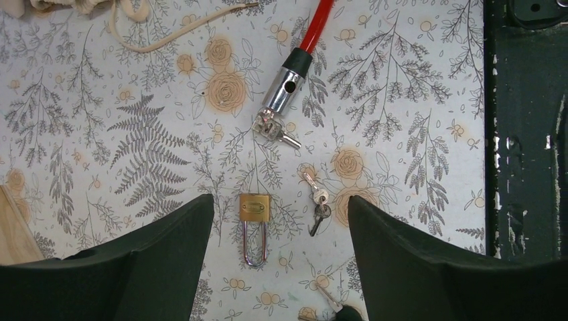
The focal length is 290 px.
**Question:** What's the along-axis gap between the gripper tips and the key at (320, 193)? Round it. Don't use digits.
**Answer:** Seven centimetres

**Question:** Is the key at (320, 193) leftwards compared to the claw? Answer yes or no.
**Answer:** No

